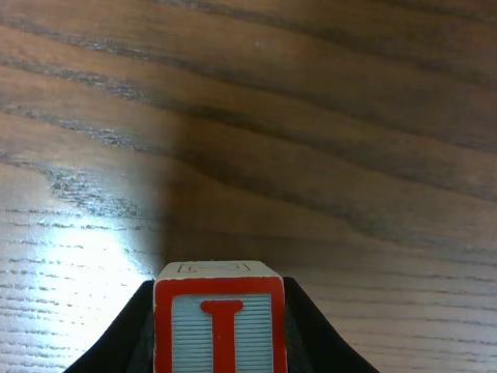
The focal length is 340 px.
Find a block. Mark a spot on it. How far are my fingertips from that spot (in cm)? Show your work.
Where the fingertips would meet: at (213, 308), depth: about 9.5 cm
Block: at (218, 298), depth: about 7.6 cm
Forward = object depth - fingertip depth = 7.6 - 9.5 = -1.9 cm
Right of the fingertips: about 0.1 cm
Down from the fingertips: about -0.9 cm
Distance = sqrt(forward^2 + right^2 + down^2) = sqrt((-1.9)^2 + 0.1^2 + (-0.9)^2) = 2.1 cm
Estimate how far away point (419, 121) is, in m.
0.100
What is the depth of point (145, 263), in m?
0.106
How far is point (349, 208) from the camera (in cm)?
10.4
